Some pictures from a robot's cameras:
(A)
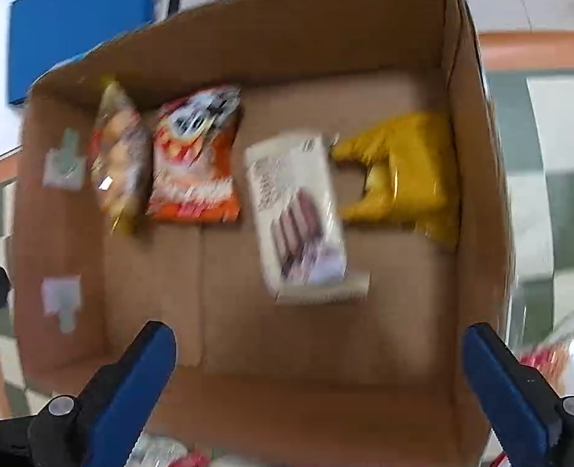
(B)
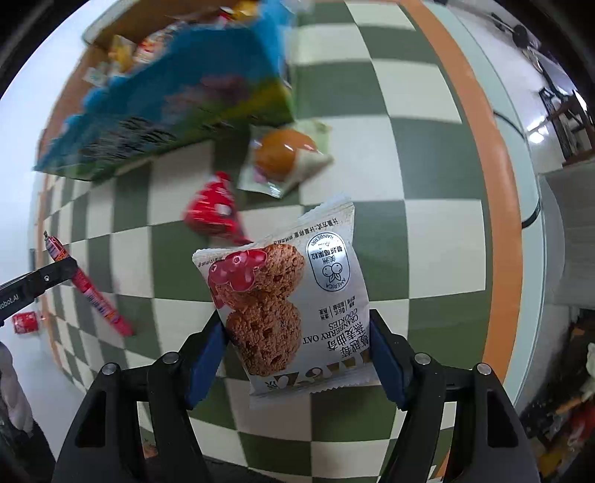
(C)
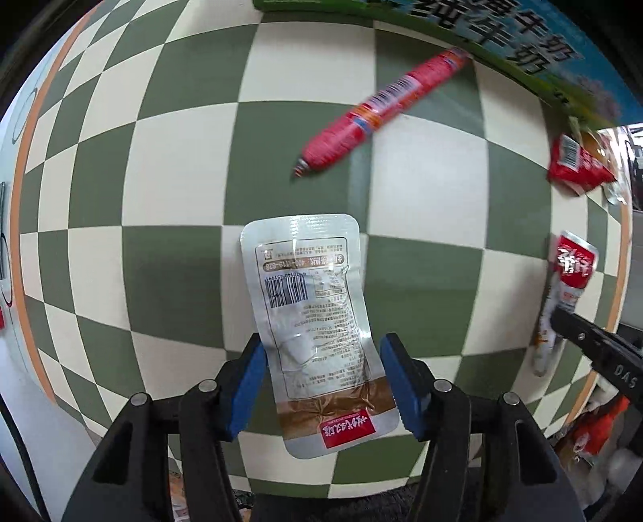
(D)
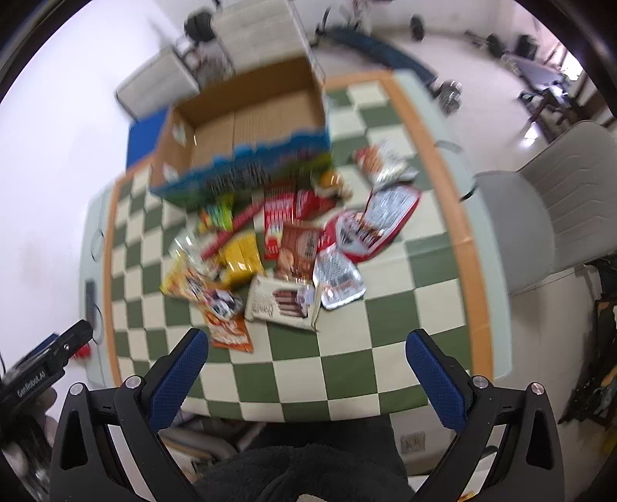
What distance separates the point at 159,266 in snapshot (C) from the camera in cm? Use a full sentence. The z-distance from the camera to the point at 159,266 in snapshot (C) is 13.8 centimeters.
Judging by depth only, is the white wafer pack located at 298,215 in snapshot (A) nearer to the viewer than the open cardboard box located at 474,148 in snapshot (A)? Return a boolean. false
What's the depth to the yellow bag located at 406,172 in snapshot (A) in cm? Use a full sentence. Measured from the camera, the yellow bag located at 406,172 in snapshot (A) is 24.2 centimeters away.
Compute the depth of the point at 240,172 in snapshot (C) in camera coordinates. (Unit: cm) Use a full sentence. As far as I can tell, the point at 240,172 in snapshot (C) is 12.9 centimeters from the camera.
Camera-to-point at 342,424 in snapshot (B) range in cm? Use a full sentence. From where the picture was taken, the point at 342,424 in snapshot (B) is about 17.4 centimeters away.
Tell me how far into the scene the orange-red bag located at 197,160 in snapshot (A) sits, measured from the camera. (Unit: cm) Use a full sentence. The distance from the camera to the orange-red bag located at 197,160 in snapshot (A) is 30.1 centimeters.
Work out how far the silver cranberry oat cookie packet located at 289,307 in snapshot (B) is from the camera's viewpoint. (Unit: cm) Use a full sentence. The camera sees the silver cranberry oat cookie packet located at 289,307 in snapshot (B) at a depth of 9.9 centimeters.
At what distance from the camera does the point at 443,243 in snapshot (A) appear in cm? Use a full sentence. As far as I can tell, the point at 443,243 in snapshot (A) is 25.8 centimeters from the camera.
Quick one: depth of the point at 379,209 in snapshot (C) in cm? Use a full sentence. Along the camera's viewing axis, the point at 379,209 in snapshot (C) is 13.8 centimeters out.
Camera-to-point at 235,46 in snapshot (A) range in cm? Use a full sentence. The image puts the point at 235,46 in snapshot (A) at a depth of 25.0 centimeters.
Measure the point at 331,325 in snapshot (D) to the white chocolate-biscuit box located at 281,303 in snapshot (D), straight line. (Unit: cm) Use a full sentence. Going straight from the point at 331,325 in snapshot (D) to the white chocolate-biscuit box located at 281,303 in snapshot (D) covers 8.3 centimeters.
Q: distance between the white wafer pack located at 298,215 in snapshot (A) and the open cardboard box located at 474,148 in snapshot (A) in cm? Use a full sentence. The estimated distance from the open cardboard box located at 474,148 in snapshot (A) to the white wafer pack located at 298,215 in snapshot (A) is 12.5 centimeters.
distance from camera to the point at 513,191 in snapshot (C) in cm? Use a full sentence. The distance between the lens and the point at 513,191 in snapshot (C) is 13.6 centimeters.
